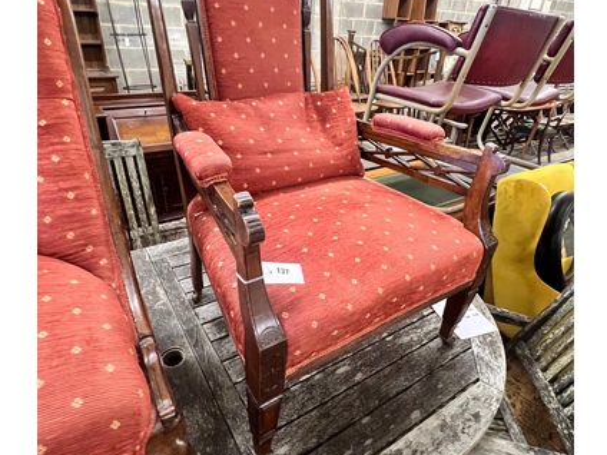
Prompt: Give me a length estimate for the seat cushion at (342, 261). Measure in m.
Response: 0.54 m

